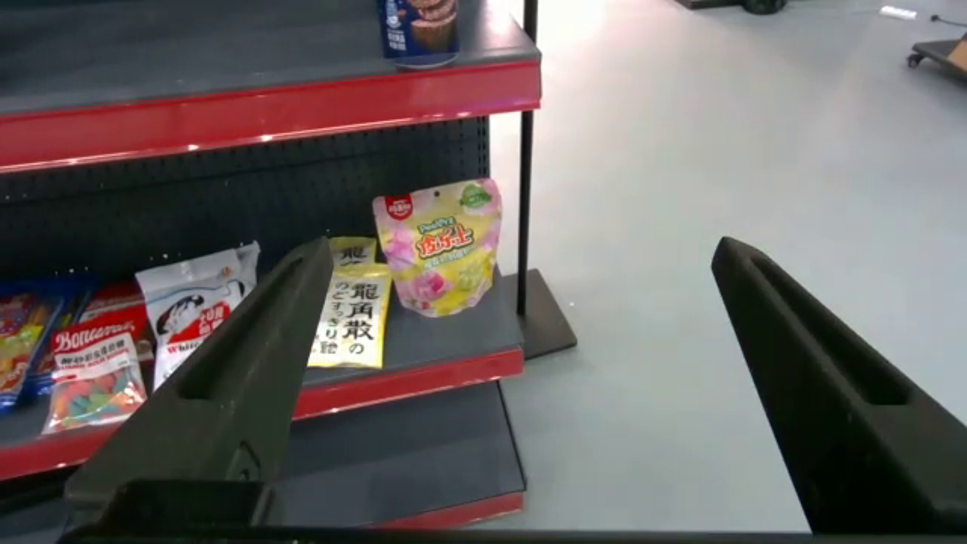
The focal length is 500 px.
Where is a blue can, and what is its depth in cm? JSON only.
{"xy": [420, 40], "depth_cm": 38.4}
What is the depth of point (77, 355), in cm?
67.8
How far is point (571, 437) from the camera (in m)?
1.211
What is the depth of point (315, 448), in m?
1.047
